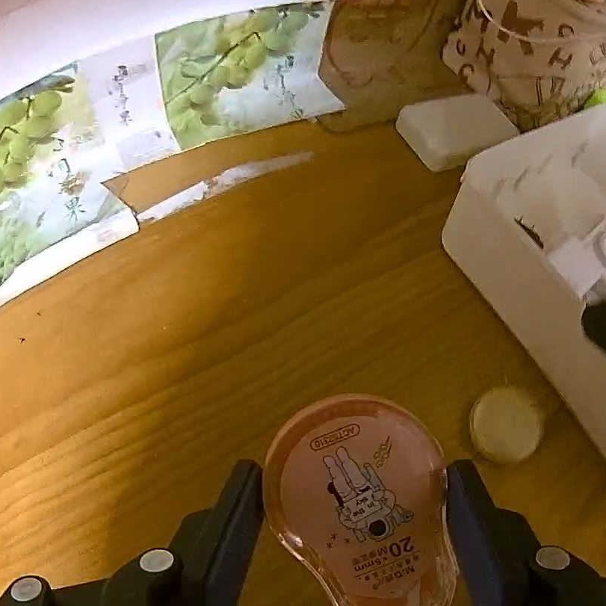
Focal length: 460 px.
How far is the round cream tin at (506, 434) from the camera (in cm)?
31.8
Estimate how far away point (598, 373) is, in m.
0.270
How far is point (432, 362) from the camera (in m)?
0.319
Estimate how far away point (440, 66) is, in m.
0.441
